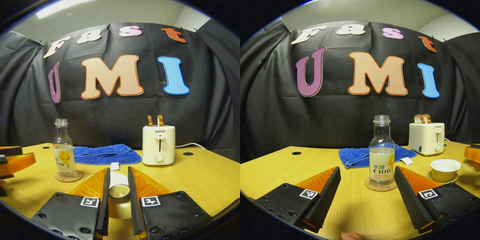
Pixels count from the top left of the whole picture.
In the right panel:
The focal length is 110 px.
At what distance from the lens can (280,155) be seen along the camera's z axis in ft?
1.305

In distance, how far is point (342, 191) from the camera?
7.37 inches

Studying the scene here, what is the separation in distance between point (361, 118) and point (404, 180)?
17.92 inches

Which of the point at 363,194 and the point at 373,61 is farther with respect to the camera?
the point at 373,61

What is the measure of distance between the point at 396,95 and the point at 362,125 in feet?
0.849

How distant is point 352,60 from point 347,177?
62.0cm

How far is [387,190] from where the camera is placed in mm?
183

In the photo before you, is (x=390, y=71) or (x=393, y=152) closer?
(x=393, y=152)

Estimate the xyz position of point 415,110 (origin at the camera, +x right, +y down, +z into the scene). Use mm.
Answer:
(316, -68, 552)

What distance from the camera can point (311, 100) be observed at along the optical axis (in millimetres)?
515

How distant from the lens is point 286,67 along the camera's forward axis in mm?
490

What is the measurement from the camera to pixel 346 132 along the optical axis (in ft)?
1.784

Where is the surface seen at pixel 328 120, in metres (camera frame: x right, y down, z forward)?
(-0.164, 0.005, 0.531)

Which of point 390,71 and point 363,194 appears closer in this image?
point 363,194

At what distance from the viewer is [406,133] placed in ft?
1.850

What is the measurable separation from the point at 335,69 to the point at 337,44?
0.792ft

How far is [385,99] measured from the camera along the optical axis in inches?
21.27
